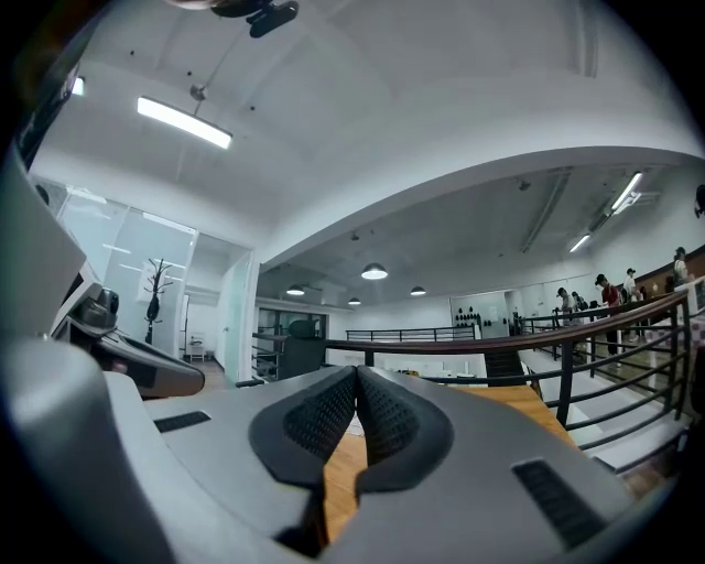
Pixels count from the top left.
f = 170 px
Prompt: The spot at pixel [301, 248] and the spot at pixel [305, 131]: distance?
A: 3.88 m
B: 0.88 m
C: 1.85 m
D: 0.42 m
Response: C

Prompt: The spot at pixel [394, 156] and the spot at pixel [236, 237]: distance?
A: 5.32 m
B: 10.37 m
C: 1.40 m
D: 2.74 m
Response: D

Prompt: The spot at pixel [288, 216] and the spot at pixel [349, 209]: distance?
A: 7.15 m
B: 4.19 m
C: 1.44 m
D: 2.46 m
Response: C

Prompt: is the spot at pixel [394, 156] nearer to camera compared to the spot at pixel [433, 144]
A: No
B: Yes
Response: A

